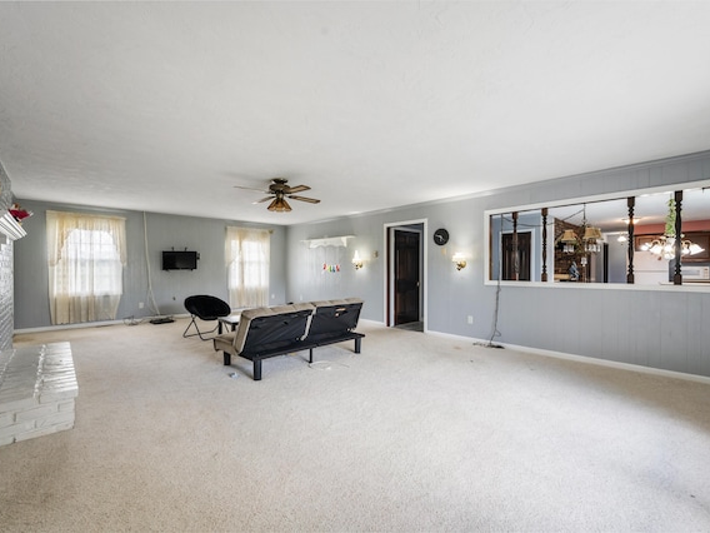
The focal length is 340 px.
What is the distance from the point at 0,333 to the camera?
356 cm

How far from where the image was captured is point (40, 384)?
255cm

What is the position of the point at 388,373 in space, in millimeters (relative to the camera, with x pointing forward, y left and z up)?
(3926, -376, -1242)

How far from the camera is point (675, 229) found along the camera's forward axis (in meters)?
3.96

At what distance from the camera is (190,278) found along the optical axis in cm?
788

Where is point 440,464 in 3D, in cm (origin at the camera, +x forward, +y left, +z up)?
(214, -53, -125)

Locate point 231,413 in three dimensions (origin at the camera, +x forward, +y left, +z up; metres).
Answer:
(2.80, 1.04, -1.24)

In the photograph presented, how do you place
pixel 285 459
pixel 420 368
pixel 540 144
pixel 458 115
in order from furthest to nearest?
1. pixel 420 368
2. pixel 540 144
3. pixel 458 115
4. pixel 285 459

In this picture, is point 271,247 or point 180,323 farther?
point 271,247

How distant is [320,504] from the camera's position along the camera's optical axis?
5.76ft

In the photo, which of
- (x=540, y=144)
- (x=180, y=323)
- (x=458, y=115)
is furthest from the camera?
(x=180, y=323)

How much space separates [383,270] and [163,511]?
5.69 metres

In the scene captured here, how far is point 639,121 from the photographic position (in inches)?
115

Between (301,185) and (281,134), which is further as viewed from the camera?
(301,185)

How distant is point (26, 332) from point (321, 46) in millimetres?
7427

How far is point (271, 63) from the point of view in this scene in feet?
6.53

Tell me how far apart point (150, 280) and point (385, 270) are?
520 cm

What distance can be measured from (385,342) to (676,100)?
4.27 meters

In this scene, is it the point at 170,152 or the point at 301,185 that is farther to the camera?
the point at 301,185

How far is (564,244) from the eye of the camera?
22.8ft

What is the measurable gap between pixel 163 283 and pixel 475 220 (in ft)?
22.1

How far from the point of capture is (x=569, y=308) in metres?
4.66

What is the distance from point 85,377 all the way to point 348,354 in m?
3.10
